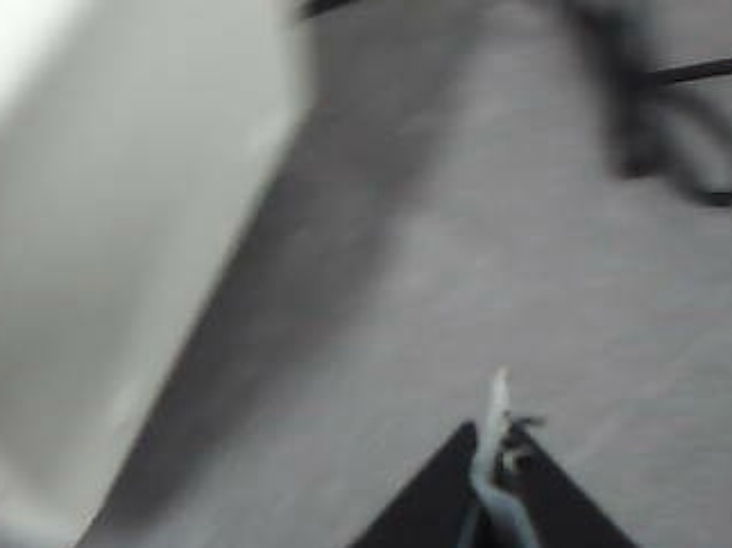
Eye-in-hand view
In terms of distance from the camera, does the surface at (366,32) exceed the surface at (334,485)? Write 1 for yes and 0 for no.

1

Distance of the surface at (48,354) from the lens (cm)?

Approximately 29.5 centimetres

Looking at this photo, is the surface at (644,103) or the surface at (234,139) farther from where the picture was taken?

The surface at (644,103)

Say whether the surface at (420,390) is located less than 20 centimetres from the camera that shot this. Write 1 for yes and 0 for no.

0

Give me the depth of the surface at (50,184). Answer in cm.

Approximately 26.7 centimetres

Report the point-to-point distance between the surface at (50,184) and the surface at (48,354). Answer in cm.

Approximately 5.3 centimetres

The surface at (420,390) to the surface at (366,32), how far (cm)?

Approximately 19.7 centimetres

